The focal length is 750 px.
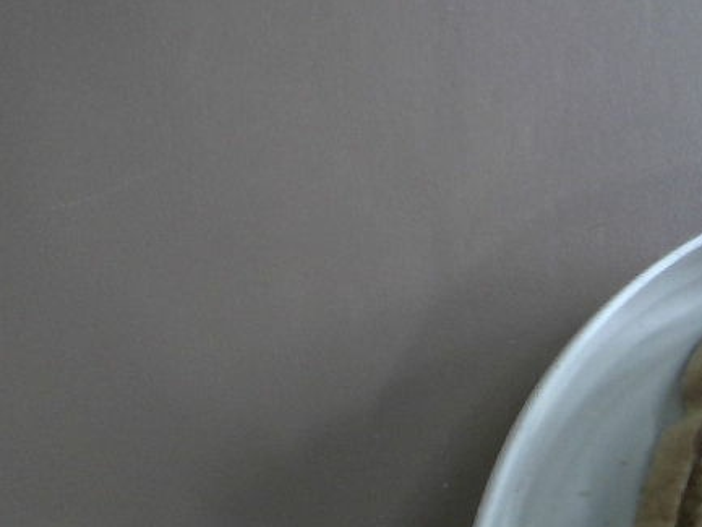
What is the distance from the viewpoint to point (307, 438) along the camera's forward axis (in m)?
0.18

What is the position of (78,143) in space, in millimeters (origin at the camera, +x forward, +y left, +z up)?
(181, 63, 28)

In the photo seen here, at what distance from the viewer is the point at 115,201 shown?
0.592ft

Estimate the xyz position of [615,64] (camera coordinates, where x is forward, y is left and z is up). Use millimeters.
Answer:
(192, -68, 51)

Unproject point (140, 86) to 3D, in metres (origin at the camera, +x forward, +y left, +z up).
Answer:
(0.183, 0.049, 0.042)

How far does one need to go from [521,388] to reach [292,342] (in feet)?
0.19

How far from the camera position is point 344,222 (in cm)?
18.4

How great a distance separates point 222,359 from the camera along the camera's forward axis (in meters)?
0.18

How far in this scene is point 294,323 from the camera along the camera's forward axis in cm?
18.1

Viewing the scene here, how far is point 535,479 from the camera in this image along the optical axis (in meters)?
0.17

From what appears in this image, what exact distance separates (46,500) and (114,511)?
0.01 m

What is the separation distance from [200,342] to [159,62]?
67 mm

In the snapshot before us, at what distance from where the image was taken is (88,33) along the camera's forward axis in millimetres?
183

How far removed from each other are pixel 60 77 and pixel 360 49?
71mm

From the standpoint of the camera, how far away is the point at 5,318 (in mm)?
177

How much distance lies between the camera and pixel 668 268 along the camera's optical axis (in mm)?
174

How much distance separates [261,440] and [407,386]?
0.120 ft

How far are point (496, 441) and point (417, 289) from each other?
42 millimetres
